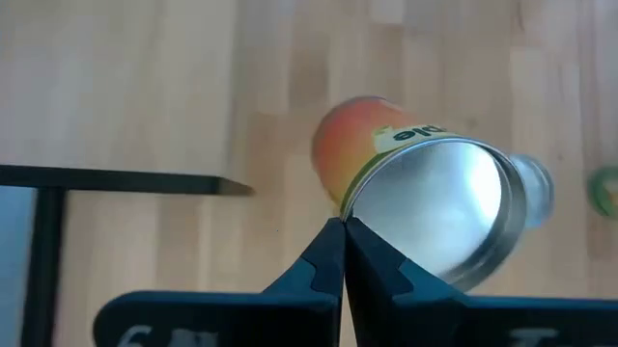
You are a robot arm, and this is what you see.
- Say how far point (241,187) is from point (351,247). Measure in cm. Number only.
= 28.9
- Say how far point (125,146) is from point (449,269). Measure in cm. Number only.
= 21.1
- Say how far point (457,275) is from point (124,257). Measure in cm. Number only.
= 34.8
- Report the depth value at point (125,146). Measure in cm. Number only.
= 21.2
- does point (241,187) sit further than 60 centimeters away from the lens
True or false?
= False
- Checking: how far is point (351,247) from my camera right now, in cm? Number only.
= 8.6
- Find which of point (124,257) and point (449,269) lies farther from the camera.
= point (124,257)
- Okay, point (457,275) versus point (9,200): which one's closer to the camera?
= point (457,275)
